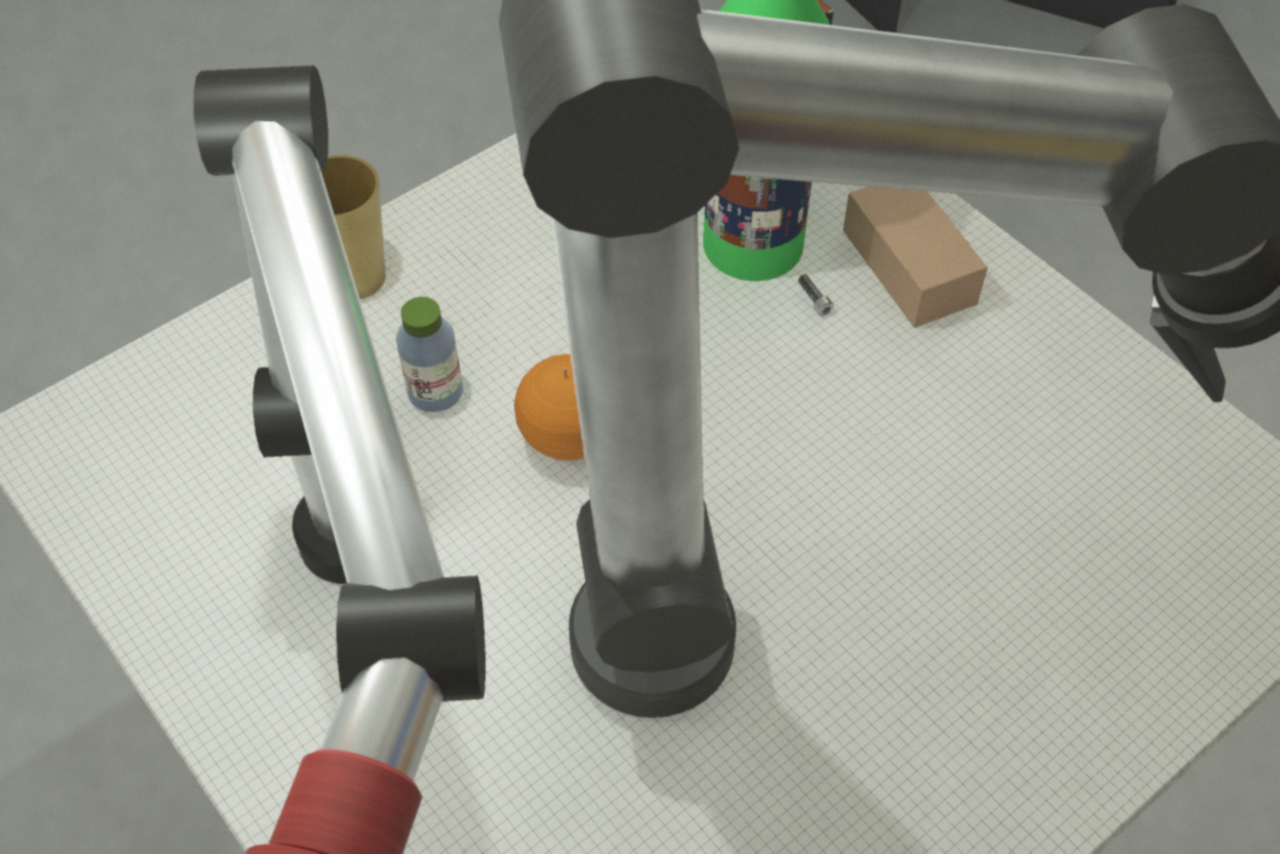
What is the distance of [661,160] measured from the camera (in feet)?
2.002

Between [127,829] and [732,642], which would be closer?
[732,642]

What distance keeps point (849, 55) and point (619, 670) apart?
1.661 ft

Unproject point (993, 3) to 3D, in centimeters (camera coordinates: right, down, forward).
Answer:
(58.7, -70.3, 245.6)

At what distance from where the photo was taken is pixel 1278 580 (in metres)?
1.091

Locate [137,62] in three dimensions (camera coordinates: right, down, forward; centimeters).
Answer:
(-80.7, -58.6, 237.6)

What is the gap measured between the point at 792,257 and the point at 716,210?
8.4 centimetres

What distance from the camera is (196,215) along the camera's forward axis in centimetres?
217.7

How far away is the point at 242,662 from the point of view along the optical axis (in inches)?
41.49

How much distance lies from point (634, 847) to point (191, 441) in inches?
18.91

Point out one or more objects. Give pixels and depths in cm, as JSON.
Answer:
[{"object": "box", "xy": [914, 252], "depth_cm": 121.8}]

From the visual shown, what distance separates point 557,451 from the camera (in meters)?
1.116

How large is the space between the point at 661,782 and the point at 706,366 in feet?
1.181

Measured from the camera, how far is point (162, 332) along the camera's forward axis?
1233 mm

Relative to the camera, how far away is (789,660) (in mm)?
1053

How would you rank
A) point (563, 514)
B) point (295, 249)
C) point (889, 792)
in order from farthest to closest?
point (563, 514) → point (889, 792) → point (295, 249)

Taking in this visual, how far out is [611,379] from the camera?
2.476 ft

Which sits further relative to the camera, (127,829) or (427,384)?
(127,829)
